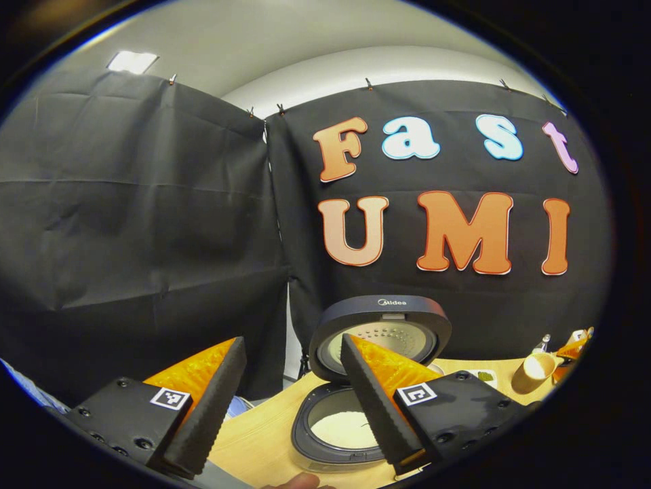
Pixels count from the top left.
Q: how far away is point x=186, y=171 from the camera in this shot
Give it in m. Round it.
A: roughly 0.66 metres
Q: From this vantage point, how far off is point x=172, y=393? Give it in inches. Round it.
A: roughly 2 inches
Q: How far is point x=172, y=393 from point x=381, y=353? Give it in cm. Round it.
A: roughly 12 centimetres
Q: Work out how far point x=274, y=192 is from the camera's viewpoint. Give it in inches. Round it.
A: roughly 46 inches
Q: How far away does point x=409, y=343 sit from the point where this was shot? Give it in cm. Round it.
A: roughly 31 centimetres
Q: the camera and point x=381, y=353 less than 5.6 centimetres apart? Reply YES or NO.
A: NO
